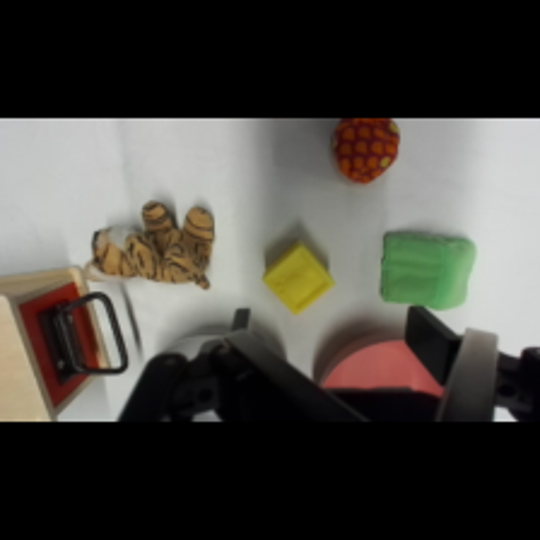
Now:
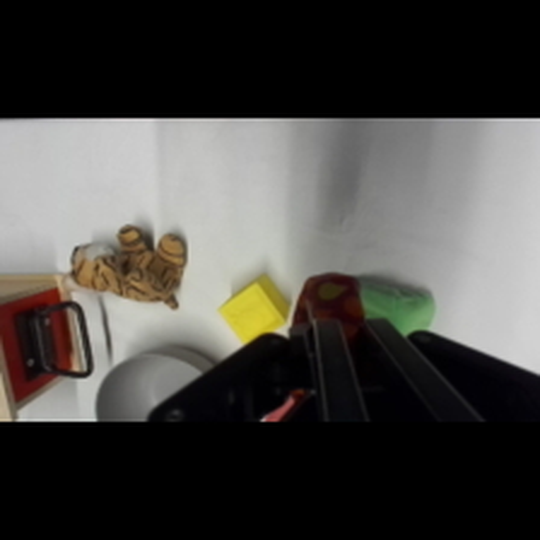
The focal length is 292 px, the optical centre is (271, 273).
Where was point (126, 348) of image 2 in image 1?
[156, 338]
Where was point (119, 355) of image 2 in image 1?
[149, 347]
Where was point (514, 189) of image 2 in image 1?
out of view
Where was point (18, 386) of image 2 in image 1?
[53, 390]
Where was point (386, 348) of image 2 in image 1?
on the gripper
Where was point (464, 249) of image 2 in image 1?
[498, 189]
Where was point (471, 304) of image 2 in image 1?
[507, 244]
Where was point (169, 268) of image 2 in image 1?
[200, 244]
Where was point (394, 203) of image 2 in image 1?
[427, 150]
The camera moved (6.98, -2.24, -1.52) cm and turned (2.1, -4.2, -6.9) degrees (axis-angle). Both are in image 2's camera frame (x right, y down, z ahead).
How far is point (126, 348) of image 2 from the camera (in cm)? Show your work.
In image 1: (156, 338)
Lens distortion: small
With the camera's turn undone = (156, 338) rotated by (-2.1, 4.2, 6.9) degrees = (172, 335)
Disparity in x = 172 - 126 = 46 px
Pixels from centre = 172 - 271 = -99 px
Depth = (focal length * move right - pixels from centre * move ahead) / disparity = (292 * 6.98 - (-99) * (-1.52)) / 46 = (2038.16 - 150.48) / 46 = 1887.68 / 46 = 41.0 cm
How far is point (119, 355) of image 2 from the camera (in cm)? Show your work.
In image 1: (149, 347)
Lens distortion: small
With the camera's turn undone = (149, 347) rotated by (-2.1, 4.2, 6.9) degrees = (164, 343)
Disparity in x = 164 - 119 = 45 px
Pixels from centre = 164 - 271 = -107 px
Depth = (focal length * move right - pixels from centre * move ahead) / disparity = (292 * 6.98 - (-107) * (-1.52)) / 45 = (2038.16 - 162.64) / 45 = 1875.52 / 45 = 41.7 cm
